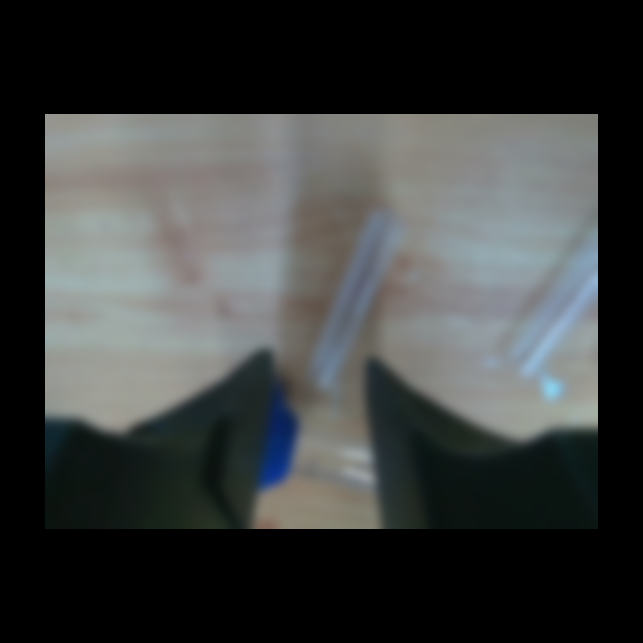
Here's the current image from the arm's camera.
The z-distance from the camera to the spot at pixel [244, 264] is 16 cm.
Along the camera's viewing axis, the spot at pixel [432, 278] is 15 cm out.
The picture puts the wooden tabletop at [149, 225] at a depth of 15 cm.
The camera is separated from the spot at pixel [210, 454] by 7 cm.
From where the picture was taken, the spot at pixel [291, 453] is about 17 cm away.
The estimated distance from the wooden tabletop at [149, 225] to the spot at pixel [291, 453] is 12 cm.
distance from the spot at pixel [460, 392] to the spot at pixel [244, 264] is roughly 11 cm
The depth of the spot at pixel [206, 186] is 14 cm.
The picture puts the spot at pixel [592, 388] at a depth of 16 cm.
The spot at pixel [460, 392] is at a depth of 17 cm.
